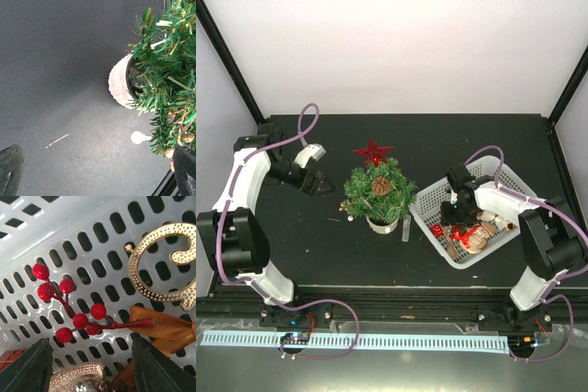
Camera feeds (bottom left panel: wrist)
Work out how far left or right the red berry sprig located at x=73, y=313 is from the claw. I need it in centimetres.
left by 1.2 cm
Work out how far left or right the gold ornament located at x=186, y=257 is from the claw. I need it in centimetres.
right by 4.4 cm
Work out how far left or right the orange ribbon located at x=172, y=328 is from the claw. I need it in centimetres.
right by 4.5 cm
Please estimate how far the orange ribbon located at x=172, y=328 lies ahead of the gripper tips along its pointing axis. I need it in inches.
about 0.2 in
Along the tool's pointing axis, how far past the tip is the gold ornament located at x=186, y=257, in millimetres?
about 8 mm
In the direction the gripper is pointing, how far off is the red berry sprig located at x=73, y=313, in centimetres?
about 1.8 cm
